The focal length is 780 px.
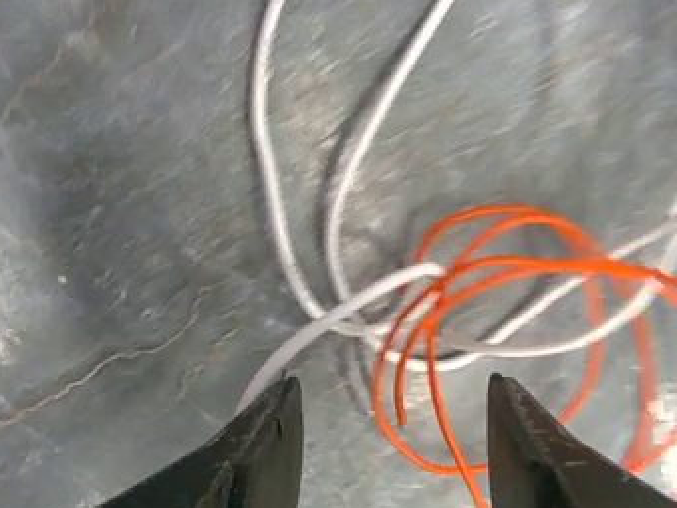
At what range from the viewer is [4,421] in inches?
6.30

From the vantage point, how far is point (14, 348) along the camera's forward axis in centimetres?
15.8

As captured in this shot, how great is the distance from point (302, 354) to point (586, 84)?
0.308ft

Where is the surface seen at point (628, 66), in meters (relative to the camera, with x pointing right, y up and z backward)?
(0.072, 0.046, -0.189)

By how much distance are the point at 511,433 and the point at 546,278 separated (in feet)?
0.291

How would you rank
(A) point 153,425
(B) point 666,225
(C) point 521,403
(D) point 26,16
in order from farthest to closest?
(B) point 666,225
(A) point 153,425
(D) point 26,16
(C) point 521,403

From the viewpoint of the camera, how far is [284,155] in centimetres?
16.8

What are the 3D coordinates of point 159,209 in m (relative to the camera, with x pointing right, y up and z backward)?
(-0.036, 0.009, -0.162)

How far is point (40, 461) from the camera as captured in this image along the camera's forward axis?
16.4 centimetres

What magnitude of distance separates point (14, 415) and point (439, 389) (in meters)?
0.095

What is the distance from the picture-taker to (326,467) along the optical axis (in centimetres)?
18.4

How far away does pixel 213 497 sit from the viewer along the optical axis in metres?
0.091

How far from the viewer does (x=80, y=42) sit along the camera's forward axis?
0.500ft

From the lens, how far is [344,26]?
16.7 centimetres

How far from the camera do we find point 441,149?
178 millimetres

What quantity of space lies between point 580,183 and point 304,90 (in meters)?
0.074

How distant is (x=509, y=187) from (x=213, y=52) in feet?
0.244

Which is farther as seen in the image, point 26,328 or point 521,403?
point 26,328

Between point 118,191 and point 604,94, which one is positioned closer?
point 118,191

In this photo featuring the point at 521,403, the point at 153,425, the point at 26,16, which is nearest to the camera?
the point at 521,403

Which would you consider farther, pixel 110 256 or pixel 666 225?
pixel 666 225

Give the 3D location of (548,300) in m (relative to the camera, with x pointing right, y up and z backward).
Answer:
(0.054, -0.012, -0.194)
